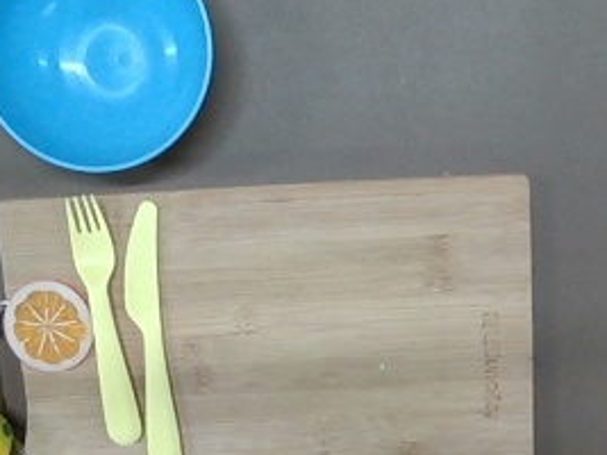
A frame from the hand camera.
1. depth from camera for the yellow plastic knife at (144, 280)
about 54.6 cm
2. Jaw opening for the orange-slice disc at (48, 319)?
about 5.7 cm
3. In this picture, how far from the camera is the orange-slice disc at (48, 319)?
about 55.3 cm
